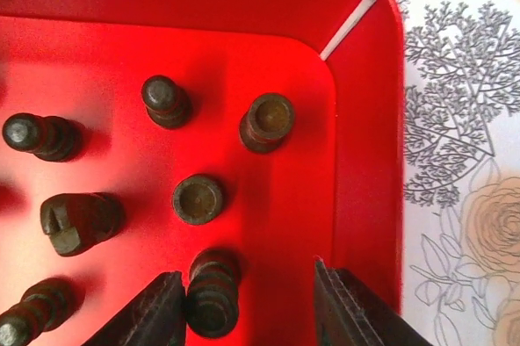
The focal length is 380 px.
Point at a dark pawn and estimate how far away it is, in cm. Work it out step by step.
Pixel: (47, 306)
Edges: (21, 300), (46, 331)
Size in the image = √((46 − 21)² + (331 − 300)²) = 40 px
Real size ≈ 1.2 cm
Depth = focal length × real size ÷ size in the image = 380 × 1.2 ÷ 40 = 11.4 cm
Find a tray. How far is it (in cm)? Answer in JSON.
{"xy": [66, 22], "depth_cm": 13.3}
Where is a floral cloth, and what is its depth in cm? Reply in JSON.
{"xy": [510, 5], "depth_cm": 14.9}
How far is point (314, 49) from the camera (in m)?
0.139
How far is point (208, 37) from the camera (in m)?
0.136
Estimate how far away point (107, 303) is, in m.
0.128
